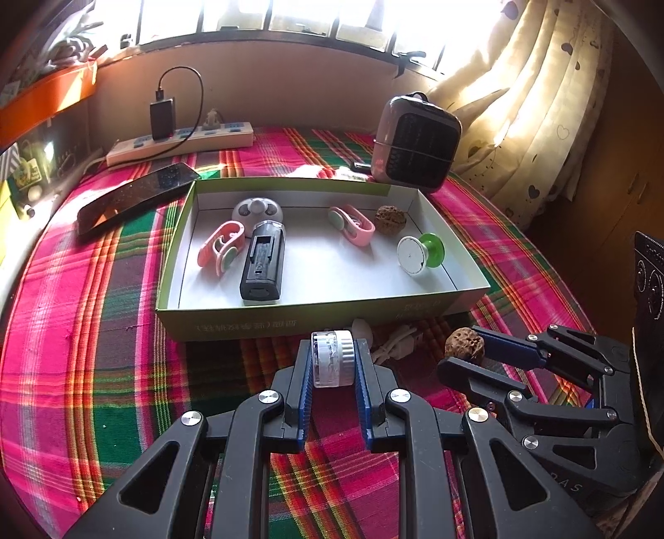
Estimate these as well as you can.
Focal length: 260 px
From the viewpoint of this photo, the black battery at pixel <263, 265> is 7 inches away.
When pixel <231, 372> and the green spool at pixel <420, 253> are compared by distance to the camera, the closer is pixel <231, 372>.
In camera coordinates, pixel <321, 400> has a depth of 5 inches.
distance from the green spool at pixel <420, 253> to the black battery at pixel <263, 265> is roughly 5 inches
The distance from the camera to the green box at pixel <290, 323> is 6 inches.
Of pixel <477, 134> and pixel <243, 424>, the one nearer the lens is pixel <243, 424>.
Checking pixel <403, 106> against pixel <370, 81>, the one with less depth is pixel <403, 106>.
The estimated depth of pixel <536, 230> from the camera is 30 inches.
